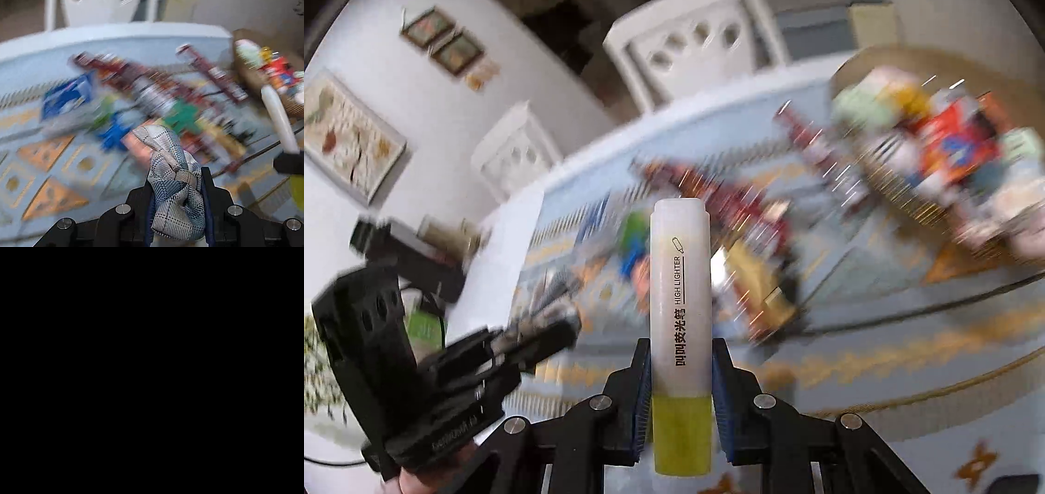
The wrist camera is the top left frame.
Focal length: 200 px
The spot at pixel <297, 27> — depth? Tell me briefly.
That's 82.6 inches.
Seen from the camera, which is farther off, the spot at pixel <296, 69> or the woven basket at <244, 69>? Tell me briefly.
The spot at pixel <296, 69> is the more distant one.
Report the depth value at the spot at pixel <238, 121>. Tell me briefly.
11.7 inches, roughly.
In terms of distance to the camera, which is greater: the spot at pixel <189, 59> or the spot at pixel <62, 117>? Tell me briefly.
The spot at pixel <189, 59>, by depth.
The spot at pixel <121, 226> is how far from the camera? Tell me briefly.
Somewhere near 2.8 inches.
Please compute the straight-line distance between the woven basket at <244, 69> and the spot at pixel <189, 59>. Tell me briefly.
Around 4.3 inches.
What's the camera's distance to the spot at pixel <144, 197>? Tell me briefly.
It's about 3.6 inches away.
